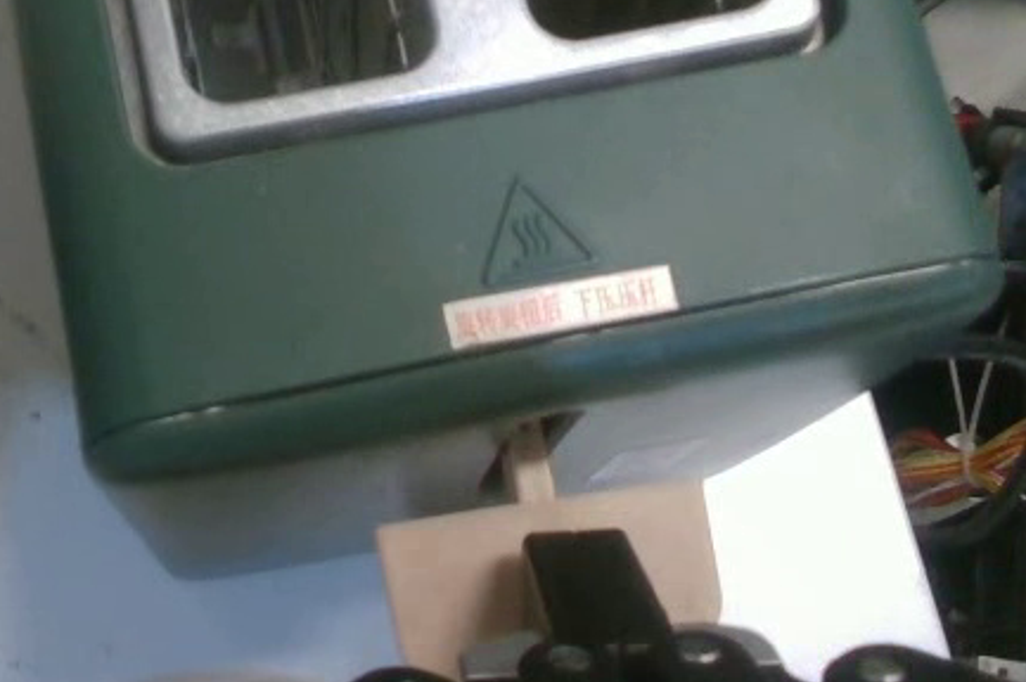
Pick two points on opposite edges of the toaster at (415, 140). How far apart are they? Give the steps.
Real size ≈ 12.2 cm
Opposite edges: (47, 199), (929, 58)
Apparent size = √((929 - 47)² + (199 - 58)²) = 893 px
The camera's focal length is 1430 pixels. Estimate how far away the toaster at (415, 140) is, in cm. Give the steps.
Depth = focal length · real size / apparent size = 1430 · 12.2 / 893 = 19.5 cm
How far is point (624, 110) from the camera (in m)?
0.194
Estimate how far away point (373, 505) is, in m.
0.252
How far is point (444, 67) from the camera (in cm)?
19.4
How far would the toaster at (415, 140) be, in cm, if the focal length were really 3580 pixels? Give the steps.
Depth = focal length · real size / apparent size = 3580 · 12.2 / 893 = 48.9 cm
